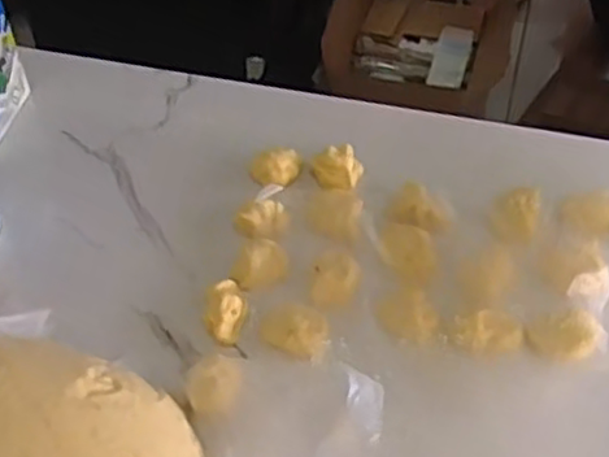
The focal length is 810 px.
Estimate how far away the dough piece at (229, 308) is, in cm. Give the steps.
Opposite edges: (229, 279), (223, 345)
Physical size ≈ 4.6 cm
Size in pixels = √((229 − 223)² + (345 − 279)²) = 66 px
Distance from the camera = focal length × physical size ÷ size in pixels = 810 × 4.6 ÷ 66 = 56.5 cm
